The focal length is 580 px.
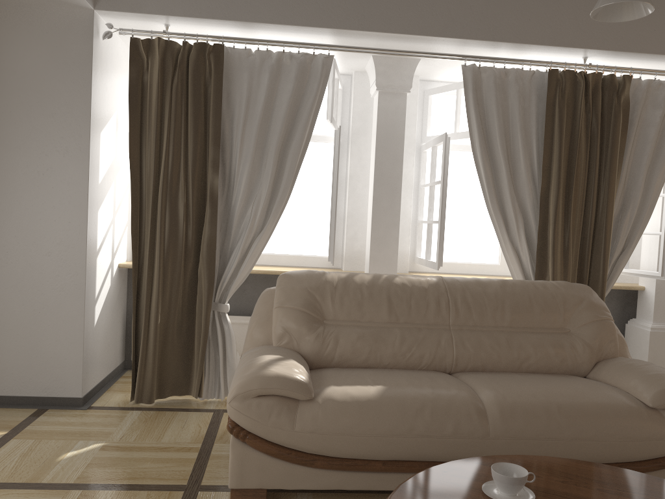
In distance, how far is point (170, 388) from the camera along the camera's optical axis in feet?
11.8

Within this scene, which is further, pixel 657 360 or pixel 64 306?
pixel 657 360

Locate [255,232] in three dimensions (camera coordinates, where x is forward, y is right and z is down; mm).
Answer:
(3616, -483, -104)

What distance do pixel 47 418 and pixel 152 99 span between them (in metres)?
1.91

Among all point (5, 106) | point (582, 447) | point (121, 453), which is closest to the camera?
point (582, 447)

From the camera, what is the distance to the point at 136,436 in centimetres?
299

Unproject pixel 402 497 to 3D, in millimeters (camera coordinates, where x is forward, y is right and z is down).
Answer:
(1638, 199, 705)

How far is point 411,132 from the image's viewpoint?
4.37 metres

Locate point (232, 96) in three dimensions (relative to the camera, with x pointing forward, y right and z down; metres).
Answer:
(3.55, -0.61, -0.94)

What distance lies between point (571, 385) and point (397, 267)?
6.42 ft

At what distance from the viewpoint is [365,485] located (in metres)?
2.34

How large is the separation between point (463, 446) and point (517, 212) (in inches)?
73.1

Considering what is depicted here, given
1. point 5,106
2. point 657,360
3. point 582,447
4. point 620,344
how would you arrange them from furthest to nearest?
point 657,360 → point 5,106 → point 620,344 → point 582,447

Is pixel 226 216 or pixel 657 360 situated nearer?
pixel 226 216

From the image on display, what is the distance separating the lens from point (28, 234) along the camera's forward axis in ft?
10.9

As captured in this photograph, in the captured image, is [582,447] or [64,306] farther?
[64,306]

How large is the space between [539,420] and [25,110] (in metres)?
3.13

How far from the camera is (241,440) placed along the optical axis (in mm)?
2272

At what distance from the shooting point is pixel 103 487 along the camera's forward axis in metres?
2.42

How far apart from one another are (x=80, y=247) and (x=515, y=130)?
9.08ft

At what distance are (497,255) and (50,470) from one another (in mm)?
3439

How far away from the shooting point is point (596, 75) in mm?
3657

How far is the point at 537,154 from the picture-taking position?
3.70 m
